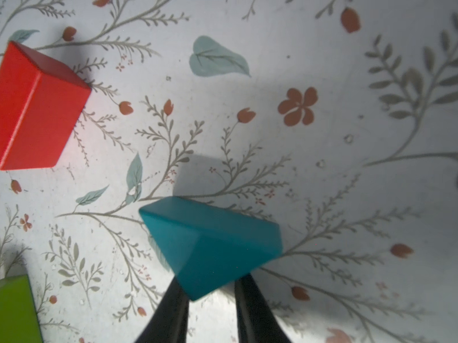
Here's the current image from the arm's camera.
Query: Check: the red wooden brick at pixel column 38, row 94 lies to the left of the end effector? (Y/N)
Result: Y
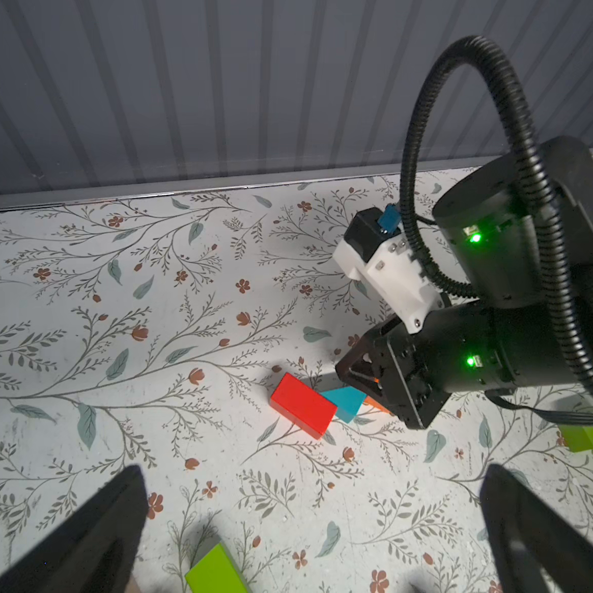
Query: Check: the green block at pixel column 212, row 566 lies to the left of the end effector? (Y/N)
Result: Y
